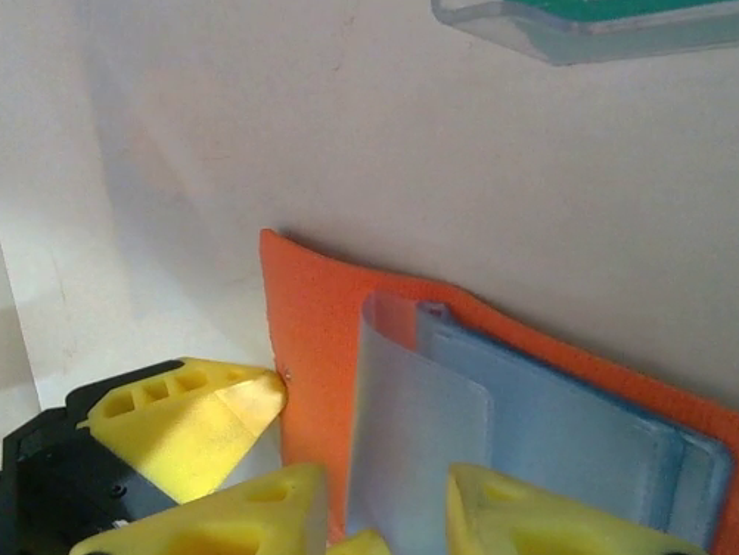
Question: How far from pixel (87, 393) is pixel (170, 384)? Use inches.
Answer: 1.1 in.

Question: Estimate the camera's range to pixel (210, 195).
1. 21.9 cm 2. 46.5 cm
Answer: 1. 21.9 cm

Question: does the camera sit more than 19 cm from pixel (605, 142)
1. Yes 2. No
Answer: 2. No

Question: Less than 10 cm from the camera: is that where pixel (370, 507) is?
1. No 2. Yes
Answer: 1. No

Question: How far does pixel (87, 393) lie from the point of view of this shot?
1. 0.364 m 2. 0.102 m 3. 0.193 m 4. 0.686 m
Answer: 3. 0.193 m

